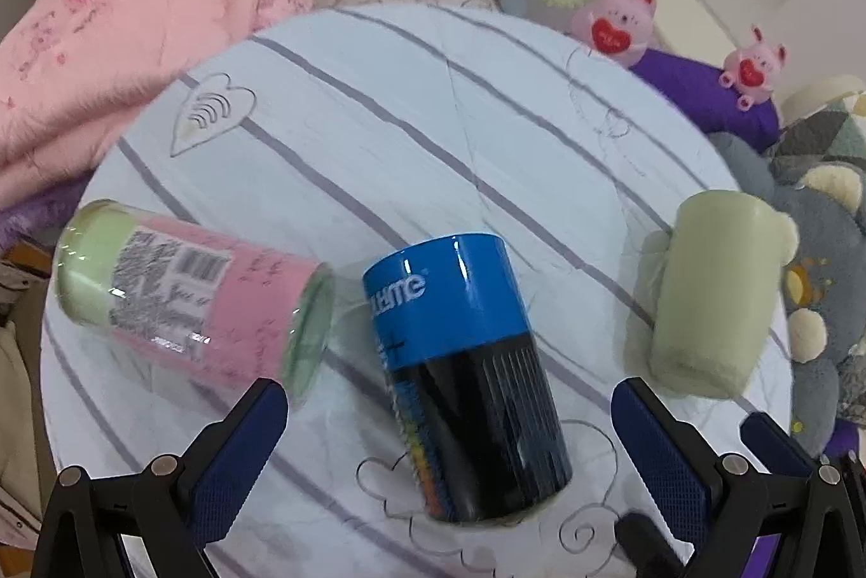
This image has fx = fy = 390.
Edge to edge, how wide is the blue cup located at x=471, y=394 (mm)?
57 millimeters, roughly.
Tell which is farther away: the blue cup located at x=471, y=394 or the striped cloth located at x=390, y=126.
The striped cloth lies farther out.
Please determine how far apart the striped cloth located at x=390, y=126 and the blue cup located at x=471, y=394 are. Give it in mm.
Approximately 167 millimeters.
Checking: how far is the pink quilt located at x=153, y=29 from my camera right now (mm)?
Around 445 millimeters.
